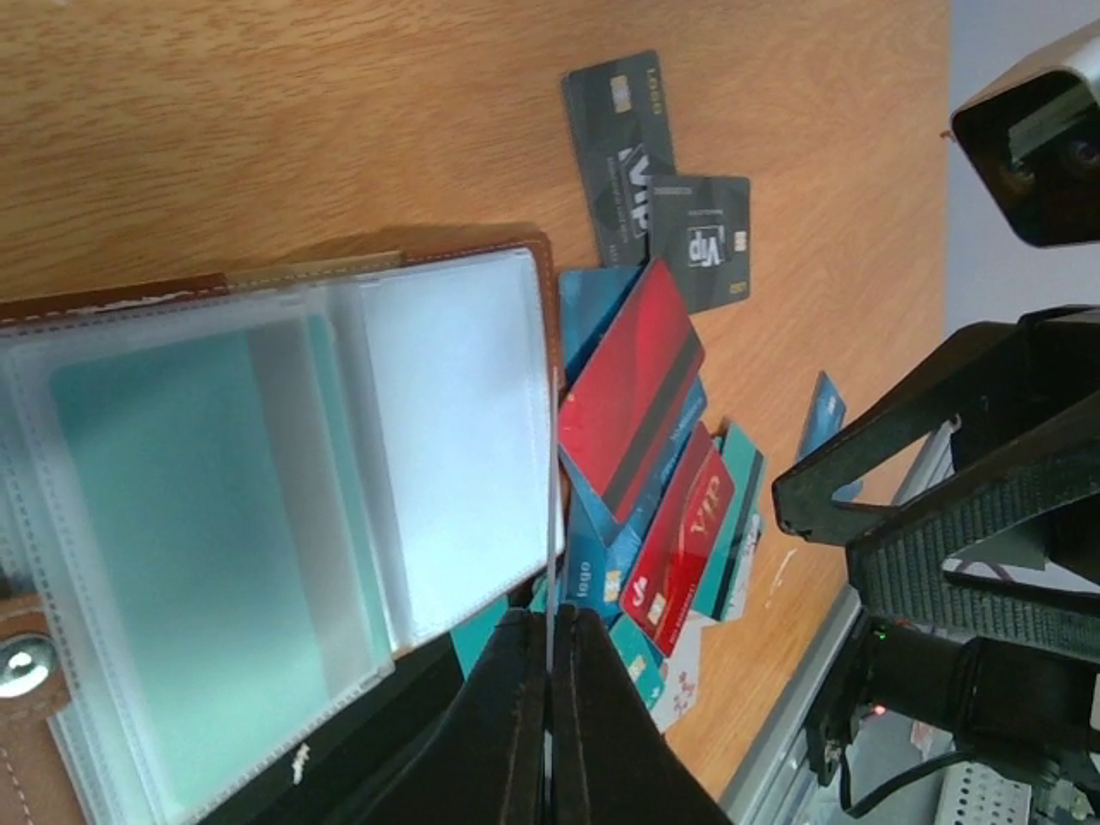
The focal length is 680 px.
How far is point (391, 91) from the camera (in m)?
0.161
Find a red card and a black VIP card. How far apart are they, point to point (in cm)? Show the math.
Red card: pixel (662, 585), depth ≈ 26.4 cm
Black VIP card: pixel (612, 98), depth ≈ 22.1 cm
Difference in the image plane ≈ 17.3 cm
Depth difference = 26.4 - 22.1 = 4.3 cm
Straight-line distance = √(difference in the image plane² + depth difference²) = √(17.3² + 4.3²) = 17.8 cm
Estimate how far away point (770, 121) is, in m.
0.309
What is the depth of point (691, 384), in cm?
26.9
